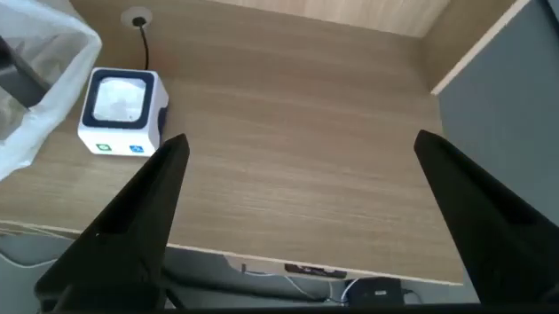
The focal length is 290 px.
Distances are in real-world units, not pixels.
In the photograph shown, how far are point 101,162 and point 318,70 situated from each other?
0.407 m

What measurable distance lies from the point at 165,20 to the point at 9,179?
37.4 centimetres

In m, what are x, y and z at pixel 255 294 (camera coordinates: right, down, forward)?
(-0.090, 0.510, 1.069)

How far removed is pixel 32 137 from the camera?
0.384 meters

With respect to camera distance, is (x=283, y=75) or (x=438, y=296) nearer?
(x=283, y=75)

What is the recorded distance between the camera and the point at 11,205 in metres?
0.387

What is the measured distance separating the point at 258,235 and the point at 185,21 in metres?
0.440

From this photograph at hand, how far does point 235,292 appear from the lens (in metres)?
1.066

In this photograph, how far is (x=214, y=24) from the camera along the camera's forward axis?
576mm

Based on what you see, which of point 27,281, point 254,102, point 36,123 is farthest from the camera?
point 27,281

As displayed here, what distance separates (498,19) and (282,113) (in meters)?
0.365

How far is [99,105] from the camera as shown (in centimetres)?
41.1

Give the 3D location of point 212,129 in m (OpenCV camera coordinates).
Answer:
(-0.109, -0.046, 0.474)

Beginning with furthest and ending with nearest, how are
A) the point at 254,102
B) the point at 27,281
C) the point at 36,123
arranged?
the point at 27,281
the point at 254,102
the point at 36,123

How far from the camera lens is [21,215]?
1.252 ft

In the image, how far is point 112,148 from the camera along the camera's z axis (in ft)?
1.403

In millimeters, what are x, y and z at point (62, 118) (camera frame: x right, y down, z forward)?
(-311, -56, 412)

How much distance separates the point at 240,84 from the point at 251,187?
19.9 cm

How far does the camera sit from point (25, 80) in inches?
15.80

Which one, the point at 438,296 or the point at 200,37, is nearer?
the point at 200,37

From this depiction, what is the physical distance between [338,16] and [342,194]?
0.385m

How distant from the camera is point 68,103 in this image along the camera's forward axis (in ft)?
1.354

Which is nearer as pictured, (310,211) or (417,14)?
(310,211)
